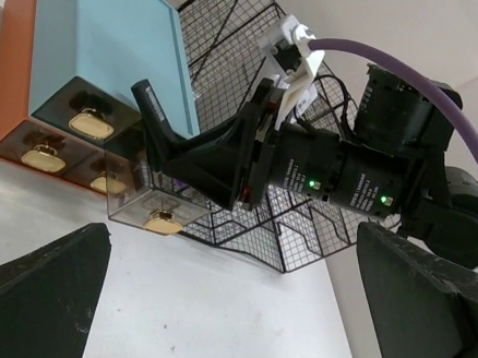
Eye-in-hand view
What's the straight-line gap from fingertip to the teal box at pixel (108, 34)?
0.338 m.
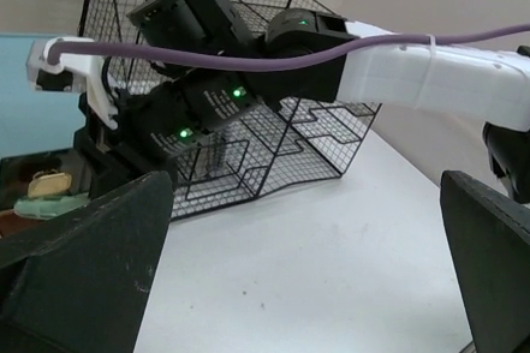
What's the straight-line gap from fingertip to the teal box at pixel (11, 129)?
0.409 m.
